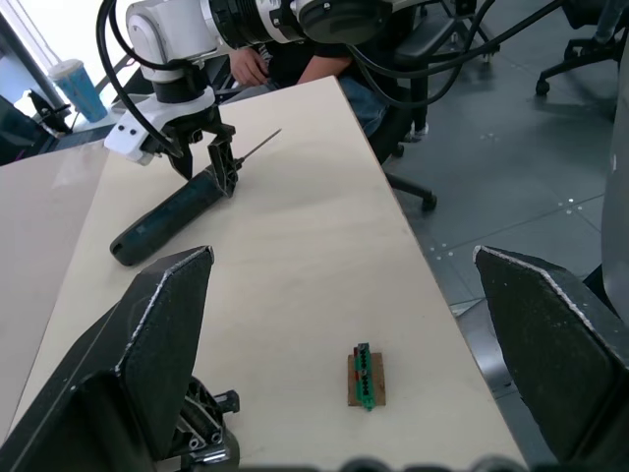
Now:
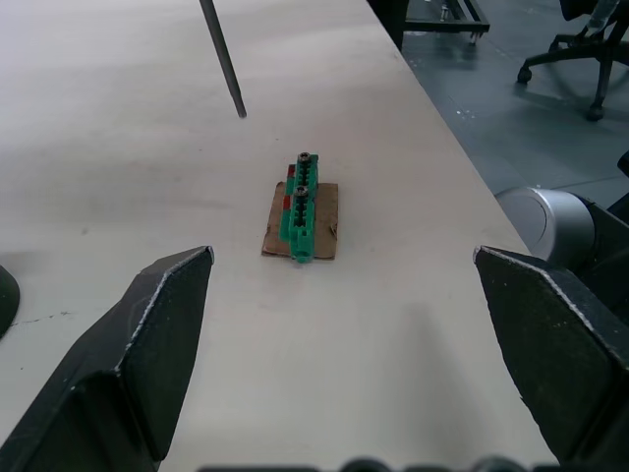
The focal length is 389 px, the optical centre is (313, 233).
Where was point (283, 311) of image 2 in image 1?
[364, 440]
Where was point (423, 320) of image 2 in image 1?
[432, 440]
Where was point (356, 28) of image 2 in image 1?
[377, 201]
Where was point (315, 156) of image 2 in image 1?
[367, 344]
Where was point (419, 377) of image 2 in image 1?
out of view
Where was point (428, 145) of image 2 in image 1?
[430, 314]
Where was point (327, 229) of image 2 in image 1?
[379, 386]
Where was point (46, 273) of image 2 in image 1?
[246, 428]
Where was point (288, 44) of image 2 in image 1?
[334, 225]
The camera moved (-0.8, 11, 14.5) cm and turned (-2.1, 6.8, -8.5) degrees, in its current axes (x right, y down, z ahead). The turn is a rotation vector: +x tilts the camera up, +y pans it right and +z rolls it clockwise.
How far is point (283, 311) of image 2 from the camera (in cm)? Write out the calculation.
In image 1: (364, 440)
Lens distortion: small
Corrected for the turn = (364, 440) rotated by (2.1, -6.8, 8.5) degrees = (288, 423)
Parallax in y = 423 − 311 = 112 px
Pixels from centre = 423 − 233 = 190 px
Depth = (focal length × move down − pixels from centre × move ahead) / parallax = (389 × 11 − 190 × 14.5) / 112 = (4279 − 2755) / 112 = 1524 / 112 = 13.6 cm
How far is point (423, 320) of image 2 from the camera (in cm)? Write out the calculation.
In image 1: (432, 440)
Lens distortion: small
Corrected for the turn = (432, 440) rotated by (2.1, -6.8, 8.5) degrees = (352, 429)
Parallax in y = 429 − 320 = 109 px
Pixels from centre = 429 − 233 = 196 px
Depth = (focal length × move down − pixels from centre × move ahead) / parallax = (389 × 11 − 196 × 14.5) / 109 = (4279 − 2842) / 109 = 1437 / 109 = 13.2 cm
